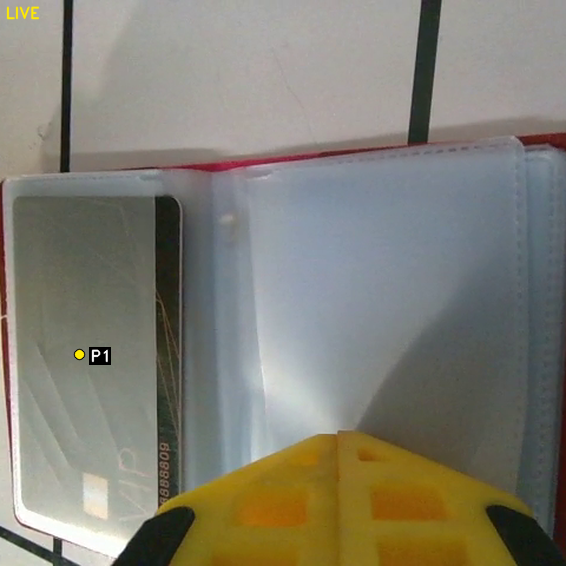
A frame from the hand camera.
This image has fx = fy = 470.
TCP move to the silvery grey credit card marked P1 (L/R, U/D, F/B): left: 6 cm, up: 0 cm and forward: 3 cm
